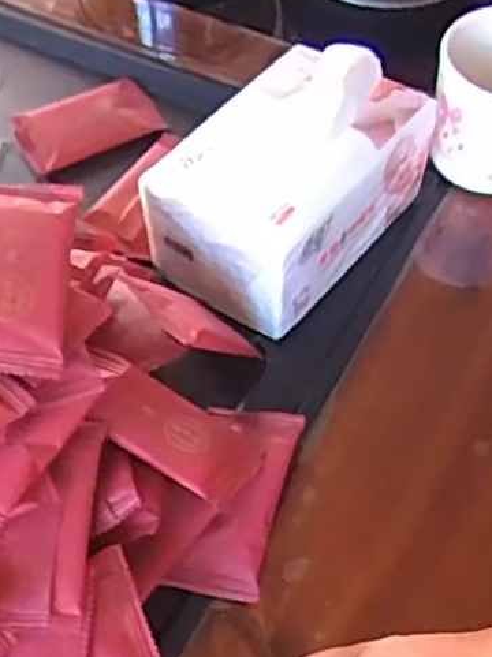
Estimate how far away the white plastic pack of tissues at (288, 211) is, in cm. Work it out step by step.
Edges: (380, 61), (170, 283)
Physical size ≈ 16.1 cm
Size in pixels = √((380 − 170)² + (283 − 61)²) = 306 px
Focal length ≈ 870 px
Distance from the camera = focal length × physical size / size in pixels = 870 × 16.1 / 306 = 45.8 cm
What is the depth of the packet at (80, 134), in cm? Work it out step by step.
Edges: (20, 152), (153, 101)
Physical size ≈ 9.0 cm
Size in pixels = √((153 − 20)² + (152 − 101)²) = 142 px
Distance from the camera = focal length × physical size / size in pixels = 870 × 9.0 / 142 = 55.1 cm
